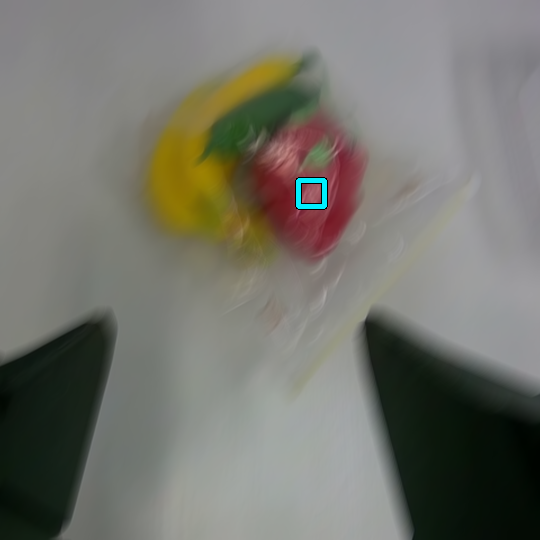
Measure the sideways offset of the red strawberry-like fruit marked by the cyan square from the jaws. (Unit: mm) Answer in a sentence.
It comes to 58 millimeters right.

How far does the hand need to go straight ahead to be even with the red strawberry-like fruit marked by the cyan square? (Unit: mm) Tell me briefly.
Looks like 183 millimeters.

